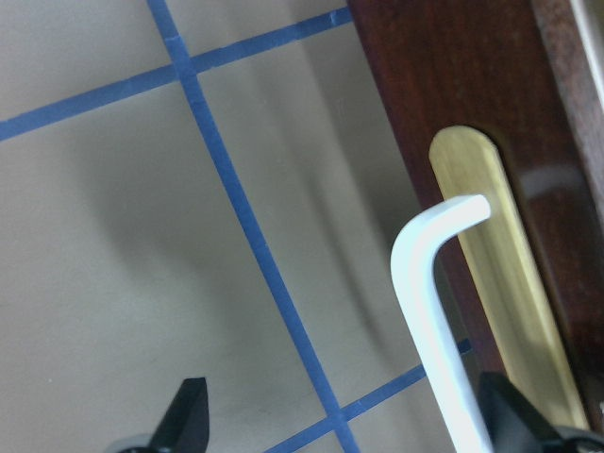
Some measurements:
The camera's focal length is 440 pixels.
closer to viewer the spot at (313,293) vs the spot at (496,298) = the spot at (496,298)
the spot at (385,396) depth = 30 cm
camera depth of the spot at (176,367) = 26 cm
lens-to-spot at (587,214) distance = 11 cm
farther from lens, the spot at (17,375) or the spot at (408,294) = the spot at (17,375)
